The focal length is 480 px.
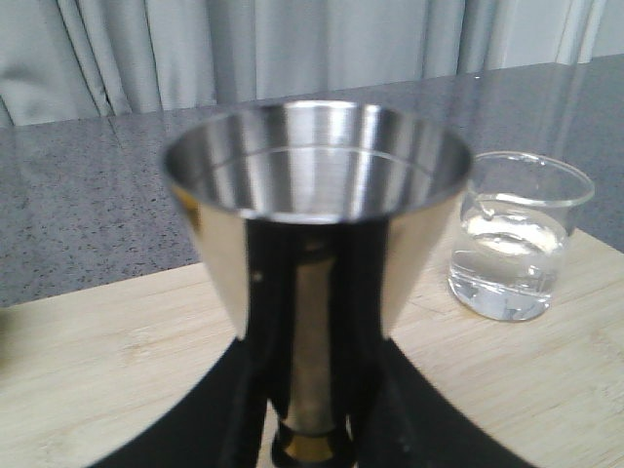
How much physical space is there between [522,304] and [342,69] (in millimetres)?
482

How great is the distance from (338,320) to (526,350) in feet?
0.530

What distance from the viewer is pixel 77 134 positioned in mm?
454

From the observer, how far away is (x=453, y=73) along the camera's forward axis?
0.699 metres

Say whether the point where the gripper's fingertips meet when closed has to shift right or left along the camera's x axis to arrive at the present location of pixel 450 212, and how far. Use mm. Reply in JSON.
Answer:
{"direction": "right", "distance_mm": 18}

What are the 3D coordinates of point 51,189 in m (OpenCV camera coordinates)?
(-0.191, -0.018, 0.354)

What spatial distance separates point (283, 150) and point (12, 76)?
47.2 centimetres

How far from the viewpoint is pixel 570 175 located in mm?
199

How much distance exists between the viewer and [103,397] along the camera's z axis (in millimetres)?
172

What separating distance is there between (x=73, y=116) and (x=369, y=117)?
47.9 centimetres

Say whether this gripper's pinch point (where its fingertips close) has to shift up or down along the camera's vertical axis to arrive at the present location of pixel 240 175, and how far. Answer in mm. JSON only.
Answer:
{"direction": "up", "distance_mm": 40}

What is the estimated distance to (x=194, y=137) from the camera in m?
0.079

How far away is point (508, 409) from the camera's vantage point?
0.563ft

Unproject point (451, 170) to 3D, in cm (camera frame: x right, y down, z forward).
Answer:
(2.2, -0.7, 7.5)

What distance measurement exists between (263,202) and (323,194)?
0.48 inches

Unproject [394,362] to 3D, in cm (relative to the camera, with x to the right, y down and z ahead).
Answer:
(1.5, 2.8, 9.1)

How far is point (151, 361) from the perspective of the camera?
0.187 metres

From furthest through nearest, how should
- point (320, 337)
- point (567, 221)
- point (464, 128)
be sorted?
1. point (464, 128)
2. point (567, 221)
3. point (320, 337)

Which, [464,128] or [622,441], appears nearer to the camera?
[622,441]

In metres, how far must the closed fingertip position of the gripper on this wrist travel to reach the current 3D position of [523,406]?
0.100

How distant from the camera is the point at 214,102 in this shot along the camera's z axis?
54.9 centimetres

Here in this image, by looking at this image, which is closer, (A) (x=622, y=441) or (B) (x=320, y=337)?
(B) (x=320, y=337)

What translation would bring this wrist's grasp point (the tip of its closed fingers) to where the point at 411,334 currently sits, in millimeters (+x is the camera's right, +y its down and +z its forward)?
(42, 18, 86)

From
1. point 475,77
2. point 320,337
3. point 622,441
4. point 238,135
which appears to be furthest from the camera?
point 475,77

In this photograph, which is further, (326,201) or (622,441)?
(622,441)

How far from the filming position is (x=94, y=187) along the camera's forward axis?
0.357 m

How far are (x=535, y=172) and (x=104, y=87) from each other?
432 mm
